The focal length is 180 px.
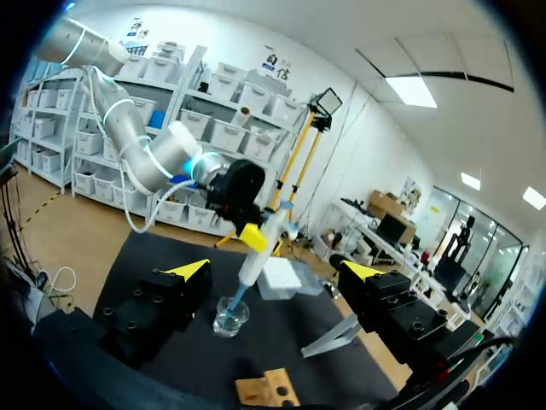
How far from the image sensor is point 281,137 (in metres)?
1.993

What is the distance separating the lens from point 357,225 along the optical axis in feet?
6.534

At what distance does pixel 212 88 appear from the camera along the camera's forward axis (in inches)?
52.81

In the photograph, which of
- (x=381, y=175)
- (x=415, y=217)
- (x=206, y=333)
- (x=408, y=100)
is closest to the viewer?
(x=206, y=333)

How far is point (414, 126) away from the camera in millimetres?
2399

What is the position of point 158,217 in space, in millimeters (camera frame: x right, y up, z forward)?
(-1197, -173, 1534)

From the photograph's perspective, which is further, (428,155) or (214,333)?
(428,155)

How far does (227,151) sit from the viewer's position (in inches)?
59.38

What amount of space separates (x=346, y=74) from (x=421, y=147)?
8.251 feet

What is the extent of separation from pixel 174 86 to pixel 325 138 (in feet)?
6.495

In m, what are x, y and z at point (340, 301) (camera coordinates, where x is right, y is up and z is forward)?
(0.699, -1.107, 1.647)

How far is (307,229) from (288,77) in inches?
89.08

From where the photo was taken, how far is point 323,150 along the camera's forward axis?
7.900 feet

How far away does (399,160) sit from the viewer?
120.38 inches

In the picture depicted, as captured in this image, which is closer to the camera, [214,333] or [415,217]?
[214,333]

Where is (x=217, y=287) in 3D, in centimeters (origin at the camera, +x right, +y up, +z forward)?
(-16.1, -23.6, 42.8)

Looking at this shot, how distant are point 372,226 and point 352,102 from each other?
1.817 meters

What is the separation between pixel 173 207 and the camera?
155.2 centimetres

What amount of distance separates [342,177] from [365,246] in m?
1.215

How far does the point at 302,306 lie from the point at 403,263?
4.736ft

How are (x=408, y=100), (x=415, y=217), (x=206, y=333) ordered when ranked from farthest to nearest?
(x=415, y=217)
(x=408, y=100)
(x=206, y=333)

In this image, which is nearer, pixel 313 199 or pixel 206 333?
pixel 206 333

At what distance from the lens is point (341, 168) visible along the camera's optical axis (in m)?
2.656
